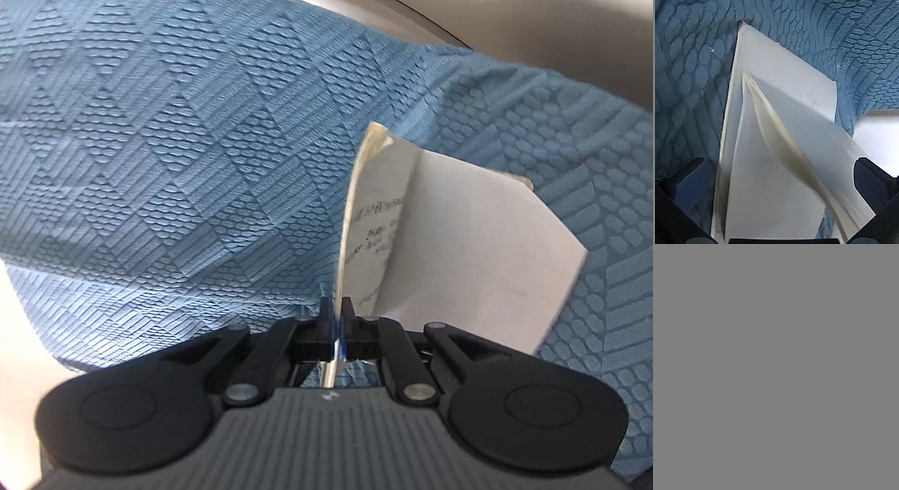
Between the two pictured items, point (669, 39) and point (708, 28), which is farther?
point (708, 28)

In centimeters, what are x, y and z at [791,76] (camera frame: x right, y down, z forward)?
(1.3, -4.2, 25.6)

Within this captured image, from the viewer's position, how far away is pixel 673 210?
77 mm

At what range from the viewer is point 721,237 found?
191mm

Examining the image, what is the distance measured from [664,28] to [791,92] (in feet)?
0.469

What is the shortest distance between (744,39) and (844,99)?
0.223 meters

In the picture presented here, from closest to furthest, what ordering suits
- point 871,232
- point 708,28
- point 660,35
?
1. point 871,232
2. point 660,35
3. point 708,28

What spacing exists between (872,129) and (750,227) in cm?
37.8

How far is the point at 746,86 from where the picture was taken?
203 millimetres

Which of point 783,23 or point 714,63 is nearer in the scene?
point 714,63

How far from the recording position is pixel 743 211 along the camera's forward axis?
0.212 m

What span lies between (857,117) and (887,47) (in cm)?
17.4

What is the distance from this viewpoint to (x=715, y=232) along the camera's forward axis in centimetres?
18.6

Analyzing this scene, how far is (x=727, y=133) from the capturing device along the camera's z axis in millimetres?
192

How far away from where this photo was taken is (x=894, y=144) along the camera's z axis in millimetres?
501

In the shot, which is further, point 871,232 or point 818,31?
point 818,31

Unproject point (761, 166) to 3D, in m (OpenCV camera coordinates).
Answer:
(-0.012, 0.036, 0.224)

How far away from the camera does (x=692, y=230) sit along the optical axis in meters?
0.068

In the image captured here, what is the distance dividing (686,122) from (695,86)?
2.2 cm

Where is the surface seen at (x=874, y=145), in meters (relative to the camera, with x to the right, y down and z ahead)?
(0.187, 0.048, 0.519)

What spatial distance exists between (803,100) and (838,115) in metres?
0.112

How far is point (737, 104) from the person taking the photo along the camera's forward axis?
0.645 ft

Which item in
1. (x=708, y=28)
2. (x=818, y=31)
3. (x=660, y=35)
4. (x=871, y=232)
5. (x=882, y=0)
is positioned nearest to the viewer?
(x=871, y=232)
